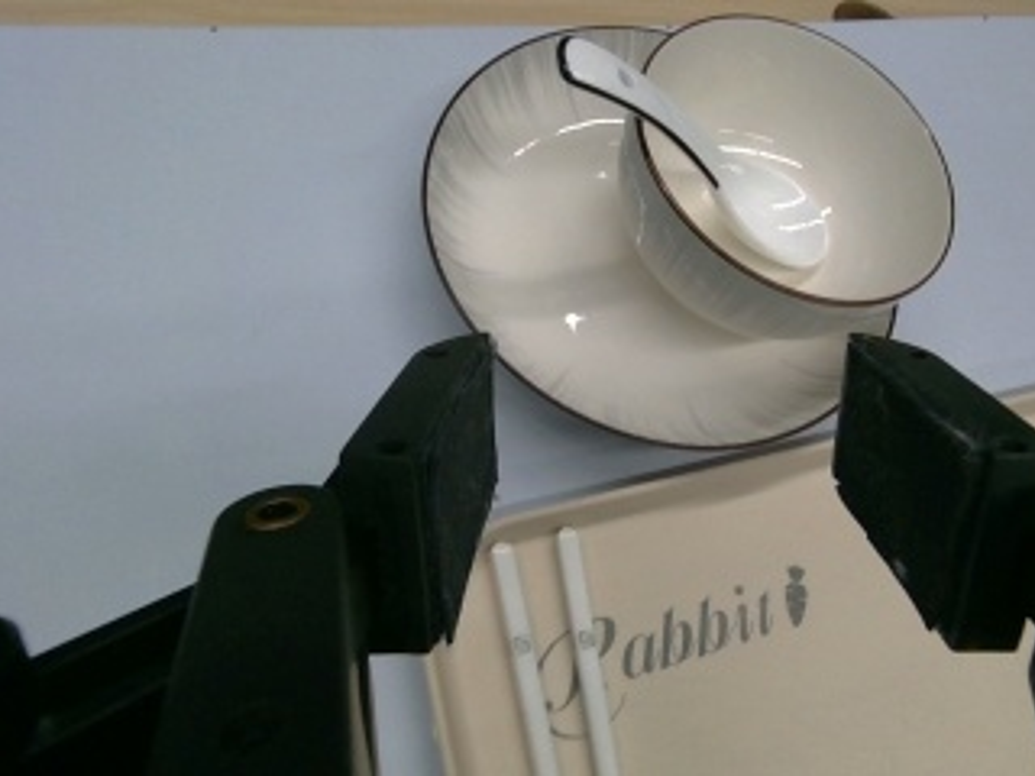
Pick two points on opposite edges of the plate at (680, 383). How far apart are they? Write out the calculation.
True size ≈ 16.8 cm
Edges: (494, 59), (727, 447)
Size in the image = √((727 − 494)² + (447 − 59)²) = 453 px
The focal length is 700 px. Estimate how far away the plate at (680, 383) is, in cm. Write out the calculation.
Depth = focal length × true size ÷ size in the image = 700 × 16.8 ÷ 453 = 26.0 cm
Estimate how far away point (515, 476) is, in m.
0.237
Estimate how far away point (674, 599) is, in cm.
23.1
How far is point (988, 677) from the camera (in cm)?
25.2
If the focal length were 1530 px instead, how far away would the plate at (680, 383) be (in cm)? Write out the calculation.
Depth = focal length × true size ÷ size in the image = 1530 × 16.8 ÷ 453 = 56.7 cm
